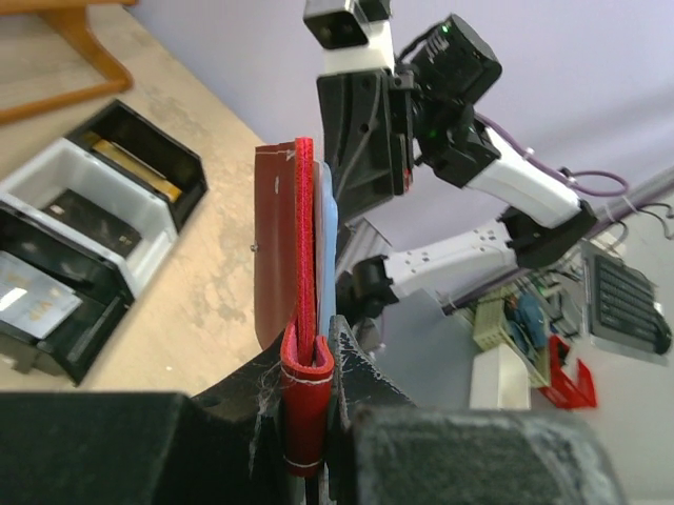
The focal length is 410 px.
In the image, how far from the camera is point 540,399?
9.240ft

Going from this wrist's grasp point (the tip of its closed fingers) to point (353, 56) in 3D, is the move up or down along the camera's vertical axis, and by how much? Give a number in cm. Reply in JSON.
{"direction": "up", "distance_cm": 18.2}

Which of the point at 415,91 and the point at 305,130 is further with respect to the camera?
the point at 305,130

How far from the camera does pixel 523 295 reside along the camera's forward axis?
45.80 inches

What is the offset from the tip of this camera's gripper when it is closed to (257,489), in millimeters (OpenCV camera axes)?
(-4, 8, -91)

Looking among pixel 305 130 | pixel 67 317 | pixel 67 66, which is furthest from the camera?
pixel 305 130

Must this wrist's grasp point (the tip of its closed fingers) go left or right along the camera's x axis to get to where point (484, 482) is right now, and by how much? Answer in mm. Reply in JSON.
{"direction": "right", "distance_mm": 18}

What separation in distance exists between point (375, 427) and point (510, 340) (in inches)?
40.87

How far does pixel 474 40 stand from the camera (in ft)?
1.127

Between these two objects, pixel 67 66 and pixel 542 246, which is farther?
pixel 67 66

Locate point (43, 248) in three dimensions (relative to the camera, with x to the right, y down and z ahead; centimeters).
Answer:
(-33.4, -0.8, 45.3)

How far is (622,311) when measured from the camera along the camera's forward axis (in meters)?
0.774

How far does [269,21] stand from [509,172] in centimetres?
59.6

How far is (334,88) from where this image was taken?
0.317m

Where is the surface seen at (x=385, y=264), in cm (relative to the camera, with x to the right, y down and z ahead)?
(7.0, 1.4, 65.7)

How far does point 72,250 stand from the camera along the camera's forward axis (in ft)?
1.471

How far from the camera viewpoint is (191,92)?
0.826 metres

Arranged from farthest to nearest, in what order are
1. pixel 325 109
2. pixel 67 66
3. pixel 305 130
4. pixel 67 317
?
pixel 305 130
pixel 67 66
pixel 67 317
pixel 325 109

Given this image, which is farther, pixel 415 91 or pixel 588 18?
pixel 588 18

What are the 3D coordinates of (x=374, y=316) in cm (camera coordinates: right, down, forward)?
(5.3, 9.9, 67.7)

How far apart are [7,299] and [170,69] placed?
1.872 ft

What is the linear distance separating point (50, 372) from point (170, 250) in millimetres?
231

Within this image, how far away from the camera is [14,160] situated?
528mm

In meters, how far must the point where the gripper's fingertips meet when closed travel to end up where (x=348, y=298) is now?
0.567

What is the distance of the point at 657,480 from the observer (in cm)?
223.5

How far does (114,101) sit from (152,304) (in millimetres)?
297
